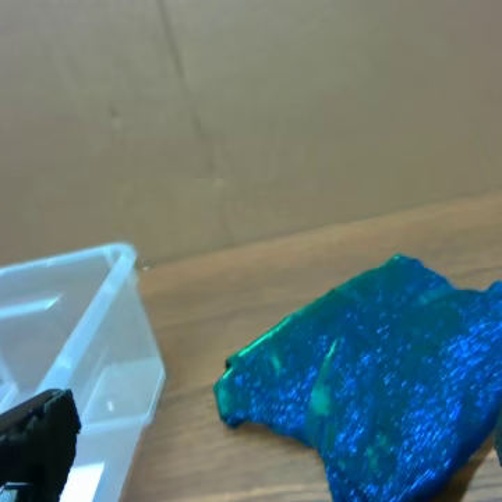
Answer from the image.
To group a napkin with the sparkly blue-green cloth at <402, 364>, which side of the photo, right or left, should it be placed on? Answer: Right
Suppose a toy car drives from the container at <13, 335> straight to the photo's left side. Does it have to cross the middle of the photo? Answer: No
